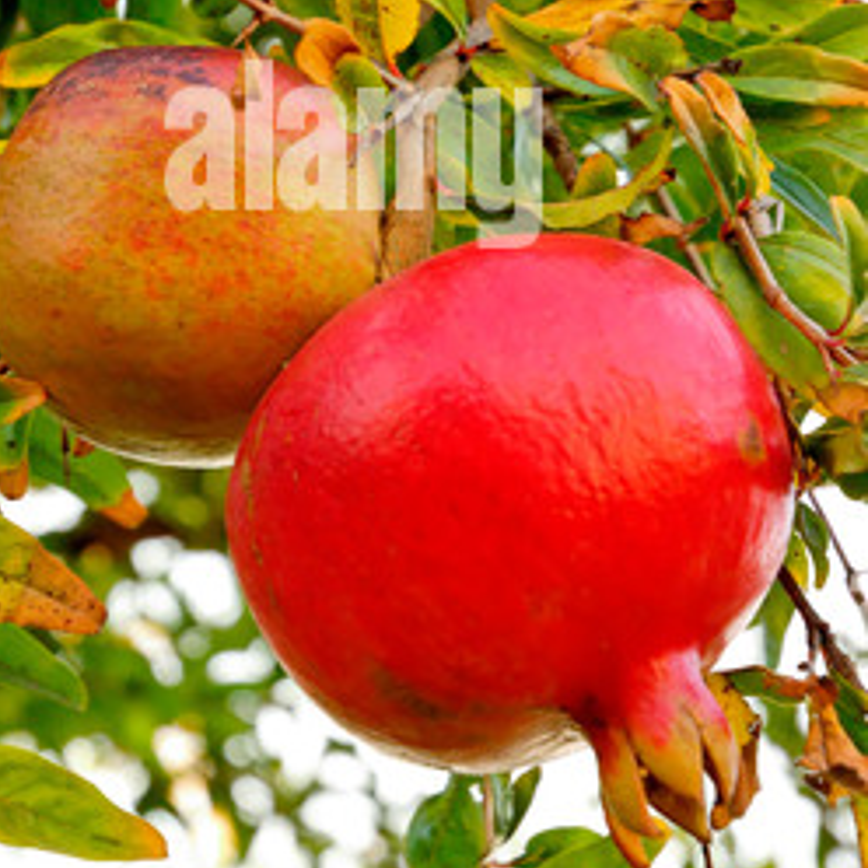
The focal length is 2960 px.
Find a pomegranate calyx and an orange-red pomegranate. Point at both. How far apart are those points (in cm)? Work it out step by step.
Pomegranate calyx: pixel (670, 757), depth ≈ 45.1 cm
Orange-red pomegranate: pixel (523, 516), depth ≈ 44.4 cm
Gap in the image plane ≈ 4.4 cm
Depth gap = 45.1 - 44.4 = 0.7 cm
Distance = √(gap in the image plane² + depth gap²) = √(4.4² + 0.7²) = 4.5 cm
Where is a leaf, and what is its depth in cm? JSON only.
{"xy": [29, 803], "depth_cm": 54.6}
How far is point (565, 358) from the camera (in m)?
0.452
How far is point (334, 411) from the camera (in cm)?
46.2
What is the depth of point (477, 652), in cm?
45.1
